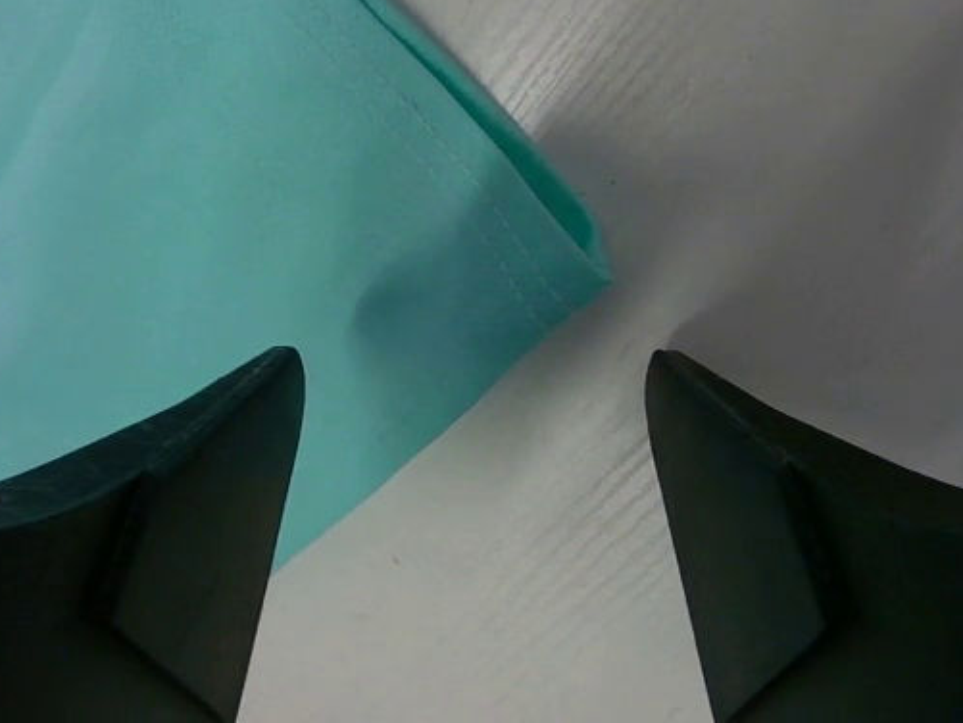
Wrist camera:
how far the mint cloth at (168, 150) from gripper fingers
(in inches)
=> roughly 3.4 inches
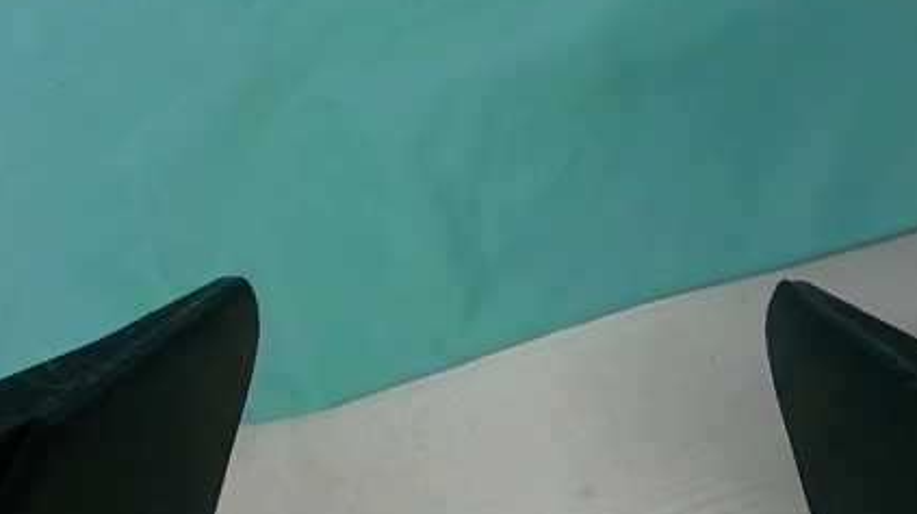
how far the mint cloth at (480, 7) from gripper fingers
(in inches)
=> roughly 7.8 inches
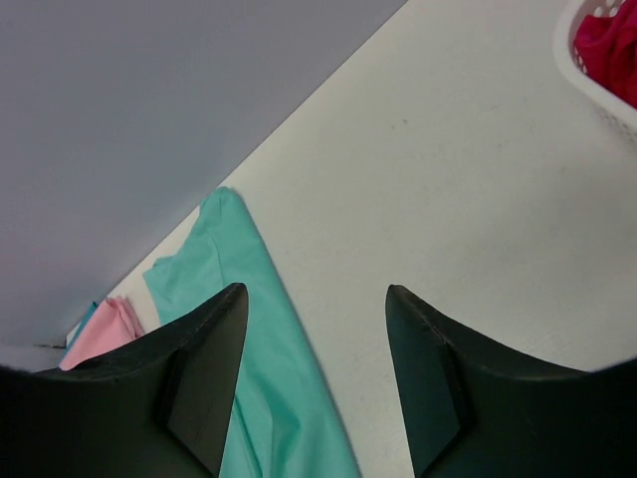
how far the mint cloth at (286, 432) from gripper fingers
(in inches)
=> roughly 13.7 inches
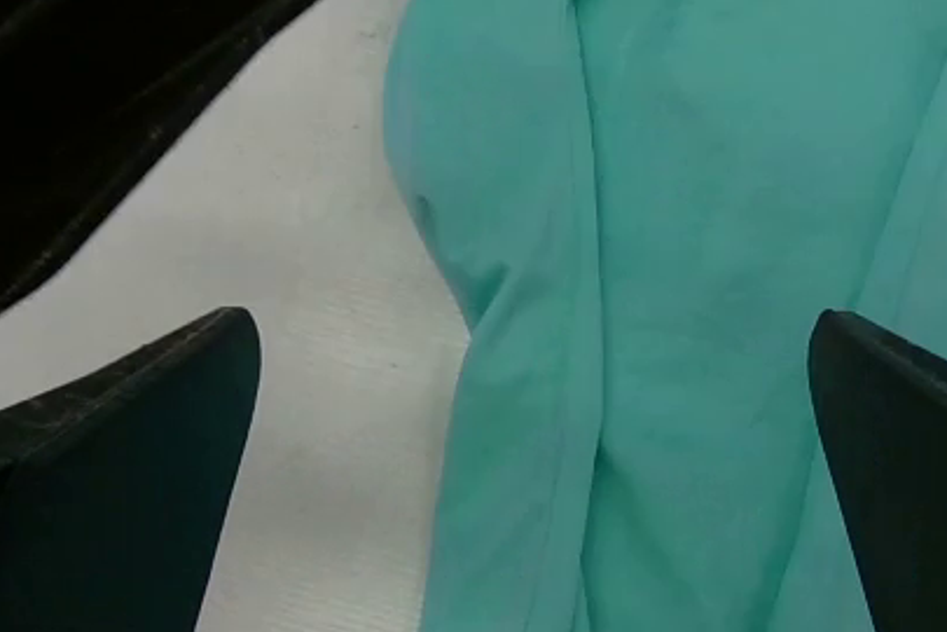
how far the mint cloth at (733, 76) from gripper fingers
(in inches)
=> roughly 10.0 inches
